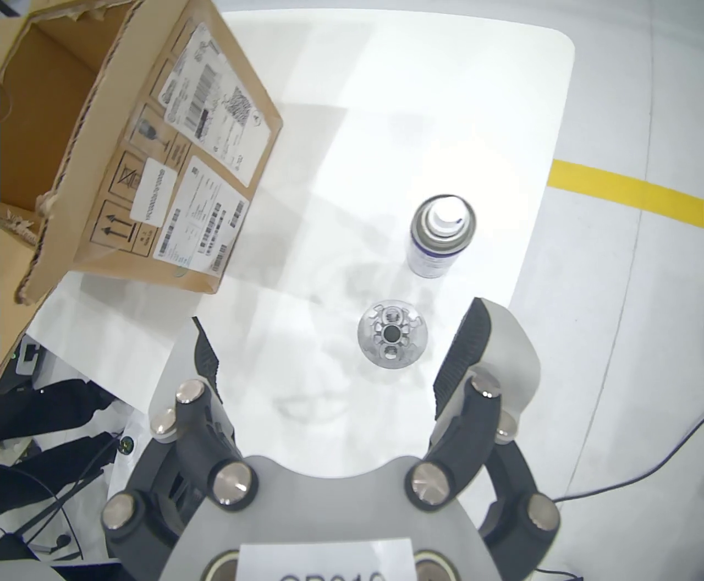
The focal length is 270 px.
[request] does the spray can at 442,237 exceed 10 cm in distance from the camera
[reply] yes
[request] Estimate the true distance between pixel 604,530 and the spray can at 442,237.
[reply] Just about 104.1 cm.
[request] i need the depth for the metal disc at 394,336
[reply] About 23.8 cm.
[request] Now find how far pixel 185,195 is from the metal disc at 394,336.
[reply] Around 23.1 cm, point to point.
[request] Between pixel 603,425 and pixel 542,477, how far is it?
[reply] My estimate is 22.5 cm.
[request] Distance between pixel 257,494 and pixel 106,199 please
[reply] Around 22.9 cm, point to point.
